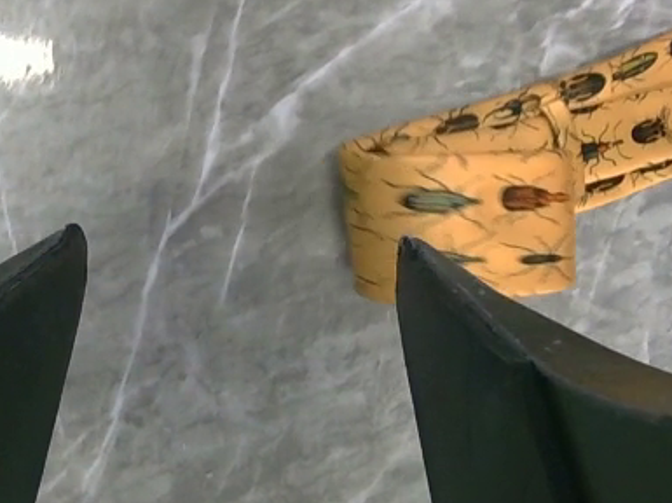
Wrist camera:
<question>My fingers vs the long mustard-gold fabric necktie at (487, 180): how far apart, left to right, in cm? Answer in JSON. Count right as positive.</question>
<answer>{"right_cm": 9.1}</answer>
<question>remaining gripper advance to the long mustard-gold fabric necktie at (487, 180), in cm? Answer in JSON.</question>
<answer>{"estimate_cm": 8.6}</answer>
